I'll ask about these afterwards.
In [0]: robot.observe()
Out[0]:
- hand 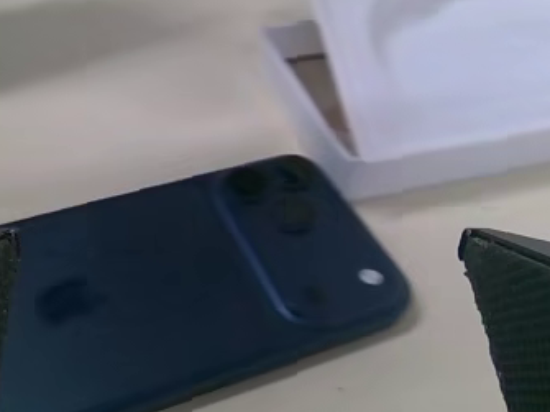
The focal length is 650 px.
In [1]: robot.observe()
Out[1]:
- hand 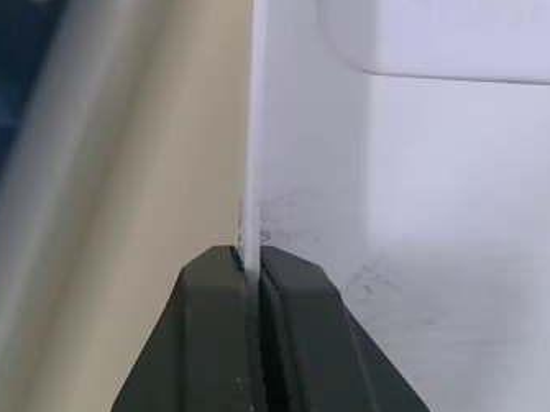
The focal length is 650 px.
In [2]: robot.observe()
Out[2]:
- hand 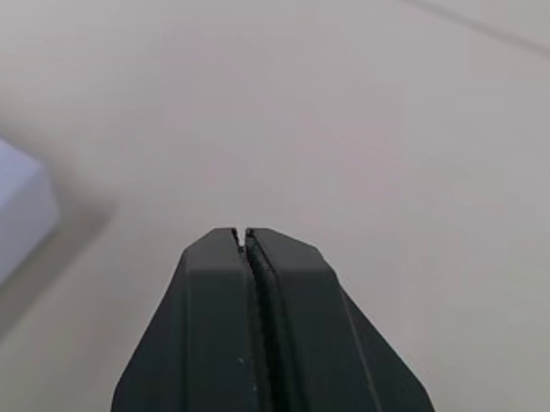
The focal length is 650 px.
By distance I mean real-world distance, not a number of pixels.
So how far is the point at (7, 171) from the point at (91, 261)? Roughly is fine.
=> 30 millimetres
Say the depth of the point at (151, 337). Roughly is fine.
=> 70 millimetres
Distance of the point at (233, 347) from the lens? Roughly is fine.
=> 66 millimetres
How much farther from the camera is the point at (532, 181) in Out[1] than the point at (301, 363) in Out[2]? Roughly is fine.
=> 47 millimetres
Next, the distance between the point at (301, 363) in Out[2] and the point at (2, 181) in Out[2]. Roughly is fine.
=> 109 millimetres
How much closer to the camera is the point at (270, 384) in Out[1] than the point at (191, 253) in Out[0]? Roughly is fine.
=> 126 millimetres
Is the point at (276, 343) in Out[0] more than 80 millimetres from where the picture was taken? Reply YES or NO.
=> YES
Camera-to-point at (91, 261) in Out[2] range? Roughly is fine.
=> 152 millimetres
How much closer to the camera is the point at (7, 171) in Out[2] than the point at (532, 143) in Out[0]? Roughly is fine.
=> 89 millimetres
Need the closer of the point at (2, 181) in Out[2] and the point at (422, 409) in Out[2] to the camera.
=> The point at (422, 409) in Out[2]
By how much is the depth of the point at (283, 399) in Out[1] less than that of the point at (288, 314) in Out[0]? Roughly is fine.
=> 121 millimetres
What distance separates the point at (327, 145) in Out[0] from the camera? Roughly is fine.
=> 226 millimetres
